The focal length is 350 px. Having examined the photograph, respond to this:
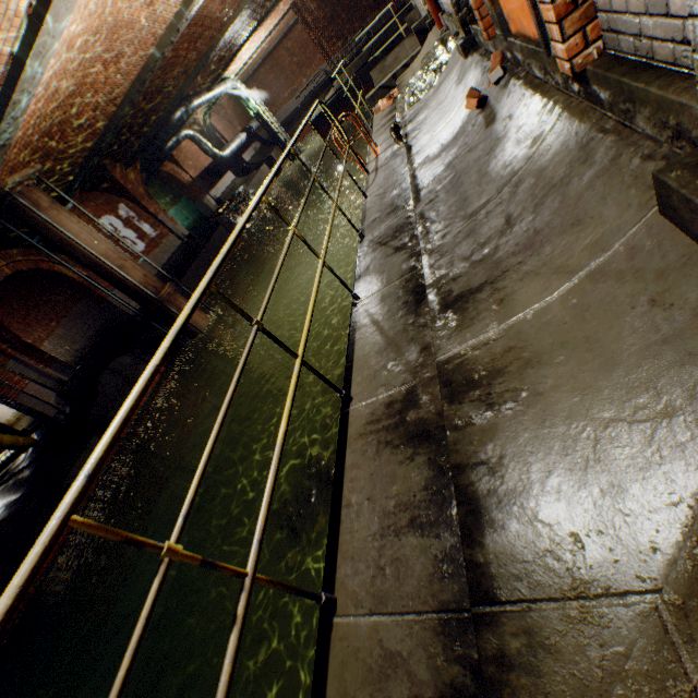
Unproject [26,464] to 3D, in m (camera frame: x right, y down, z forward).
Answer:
(-11.12, 3.97, 12.05)

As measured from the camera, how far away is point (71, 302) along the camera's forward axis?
599 inches

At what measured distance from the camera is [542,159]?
7.57 ft

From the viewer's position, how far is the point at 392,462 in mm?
2041

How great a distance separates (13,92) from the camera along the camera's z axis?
17.7ft

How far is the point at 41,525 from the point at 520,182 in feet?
37.3

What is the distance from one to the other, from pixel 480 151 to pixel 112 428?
11.7 feet

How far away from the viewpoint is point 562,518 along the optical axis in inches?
49.1

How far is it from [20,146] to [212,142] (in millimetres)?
18885

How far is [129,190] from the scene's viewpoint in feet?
53.4

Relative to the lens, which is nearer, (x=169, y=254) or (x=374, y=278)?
(x=374, y=278)

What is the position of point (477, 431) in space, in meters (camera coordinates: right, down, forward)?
(0.62, 0.40, 1.68)

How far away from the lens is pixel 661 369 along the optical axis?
121 cm

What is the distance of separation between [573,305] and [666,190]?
543mm

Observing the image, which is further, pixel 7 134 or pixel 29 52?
pixel 7 134

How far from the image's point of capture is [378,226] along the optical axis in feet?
14.1

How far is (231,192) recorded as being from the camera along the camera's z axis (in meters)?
23.1

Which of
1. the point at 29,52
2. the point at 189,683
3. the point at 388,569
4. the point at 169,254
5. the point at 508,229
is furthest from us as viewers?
the point at 169,254

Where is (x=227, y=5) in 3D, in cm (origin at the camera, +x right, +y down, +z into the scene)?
(-395, -1114, 1134)

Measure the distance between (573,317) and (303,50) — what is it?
35.6 metres

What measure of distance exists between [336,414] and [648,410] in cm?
1019

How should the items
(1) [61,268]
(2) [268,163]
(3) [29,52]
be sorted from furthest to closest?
(2) [268,163] > (1) [61,268] > (3) [29,52]
